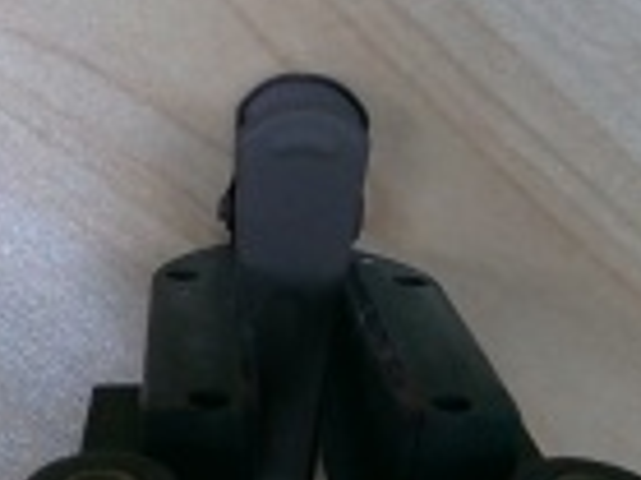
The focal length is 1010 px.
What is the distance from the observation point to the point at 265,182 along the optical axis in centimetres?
8.5

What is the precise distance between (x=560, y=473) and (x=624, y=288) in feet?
0.143

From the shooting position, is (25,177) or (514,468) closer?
(514,468)

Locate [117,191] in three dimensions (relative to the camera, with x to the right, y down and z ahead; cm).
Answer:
(-2.2, -0.5, 10.7)

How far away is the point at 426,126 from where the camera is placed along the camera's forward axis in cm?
10.8

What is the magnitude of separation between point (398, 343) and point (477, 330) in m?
0.033

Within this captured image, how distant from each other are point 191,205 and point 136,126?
0.033ft

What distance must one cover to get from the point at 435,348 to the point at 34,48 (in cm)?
5.3

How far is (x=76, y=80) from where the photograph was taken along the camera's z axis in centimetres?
10.4

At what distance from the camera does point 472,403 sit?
0.246ft

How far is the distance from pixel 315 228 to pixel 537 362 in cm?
3.9

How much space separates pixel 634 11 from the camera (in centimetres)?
10.8

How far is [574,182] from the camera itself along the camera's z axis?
0.111 m

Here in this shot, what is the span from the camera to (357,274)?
0.299 feet

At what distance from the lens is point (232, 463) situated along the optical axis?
0.238ft

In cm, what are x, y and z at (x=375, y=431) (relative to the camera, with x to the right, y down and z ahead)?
(0.4, 1.5, 7.9)

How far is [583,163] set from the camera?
11.1 cm

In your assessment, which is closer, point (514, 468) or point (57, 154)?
point (514, 468)

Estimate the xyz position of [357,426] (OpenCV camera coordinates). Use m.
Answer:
(0.003, 0.016, 0.084)

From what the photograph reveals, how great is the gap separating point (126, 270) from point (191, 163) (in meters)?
0.014
